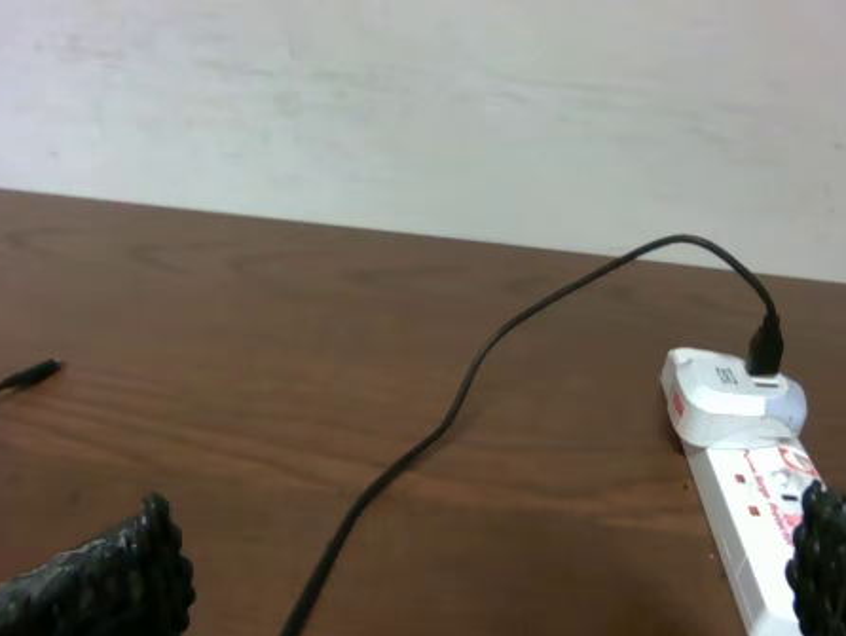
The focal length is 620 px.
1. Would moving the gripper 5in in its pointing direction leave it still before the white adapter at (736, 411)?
yes
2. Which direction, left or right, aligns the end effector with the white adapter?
Pretty sure it's right.
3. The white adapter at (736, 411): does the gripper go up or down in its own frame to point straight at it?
Shift down.
